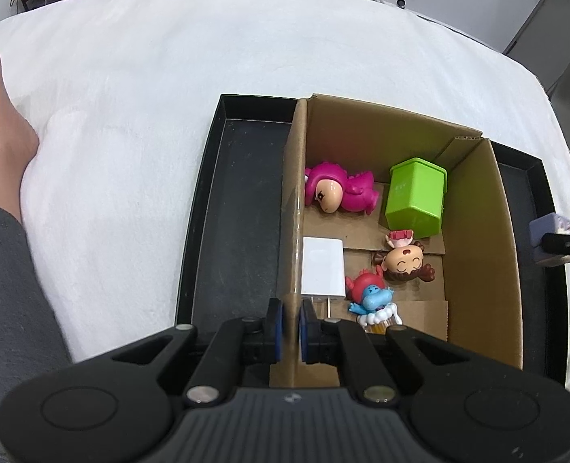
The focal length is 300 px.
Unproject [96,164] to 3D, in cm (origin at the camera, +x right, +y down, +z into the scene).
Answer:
(-20.4, -7.3, 27.6)

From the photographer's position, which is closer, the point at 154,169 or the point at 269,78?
the point at 154,169

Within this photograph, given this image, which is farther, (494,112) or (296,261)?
(494,112)

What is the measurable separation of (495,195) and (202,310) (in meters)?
0.247

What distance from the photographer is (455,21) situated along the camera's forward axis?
108.5cm

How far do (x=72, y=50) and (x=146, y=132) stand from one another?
0.976ft

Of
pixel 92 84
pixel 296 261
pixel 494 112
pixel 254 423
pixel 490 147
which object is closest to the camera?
pixel 254 423

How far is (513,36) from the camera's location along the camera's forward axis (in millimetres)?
1000

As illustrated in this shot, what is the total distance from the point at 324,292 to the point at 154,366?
0.517ft

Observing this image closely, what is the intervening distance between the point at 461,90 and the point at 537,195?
19.5 cm

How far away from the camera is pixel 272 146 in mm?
290

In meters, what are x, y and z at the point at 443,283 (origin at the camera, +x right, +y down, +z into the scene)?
(0.146, 0.047, 0.248)

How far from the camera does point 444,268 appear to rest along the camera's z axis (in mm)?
252

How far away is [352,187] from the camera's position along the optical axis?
0.235 meters

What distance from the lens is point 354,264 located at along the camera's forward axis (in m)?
0.247

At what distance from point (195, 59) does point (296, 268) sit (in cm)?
33.7

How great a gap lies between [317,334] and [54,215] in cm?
30.2

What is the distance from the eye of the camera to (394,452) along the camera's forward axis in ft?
0.132

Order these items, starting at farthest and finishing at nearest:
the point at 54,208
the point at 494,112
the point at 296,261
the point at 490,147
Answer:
1. the point at 494,112
2. the point at 54,208
3. the point at 490,147
4. the point at 296,261

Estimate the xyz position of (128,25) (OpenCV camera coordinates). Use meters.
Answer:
(-0.267, -0.349, 0.372)

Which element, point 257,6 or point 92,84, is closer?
point 92,84

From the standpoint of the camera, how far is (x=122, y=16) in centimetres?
38.3

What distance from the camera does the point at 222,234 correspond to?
25.6 centimetres
